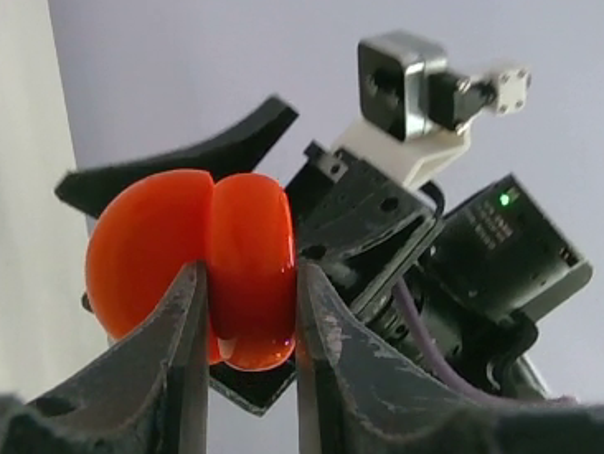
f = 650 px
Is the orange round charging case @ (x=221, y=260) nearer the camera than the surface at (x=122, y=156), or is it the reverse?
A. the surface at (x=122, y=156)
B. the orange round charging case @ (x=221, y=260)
B

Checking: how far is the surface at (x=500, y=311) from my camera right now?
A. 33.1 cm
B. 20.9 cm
A

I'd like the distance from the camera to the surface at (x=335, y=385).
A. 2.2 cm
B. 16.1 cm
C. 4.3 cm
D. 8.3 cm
D

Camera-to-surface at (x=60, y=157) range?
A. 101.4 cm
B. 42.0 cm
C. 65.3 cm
C

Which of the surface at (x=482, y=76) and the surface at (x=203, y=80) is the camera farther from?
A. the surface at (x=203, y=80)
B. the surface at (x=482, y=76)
A

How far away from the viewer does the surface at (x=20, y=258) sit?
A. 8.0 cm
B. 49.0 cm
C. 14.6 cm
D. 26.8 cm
B

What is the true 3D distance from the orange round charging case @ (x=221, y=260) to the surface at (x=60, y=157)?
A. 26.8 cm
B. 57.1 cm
B

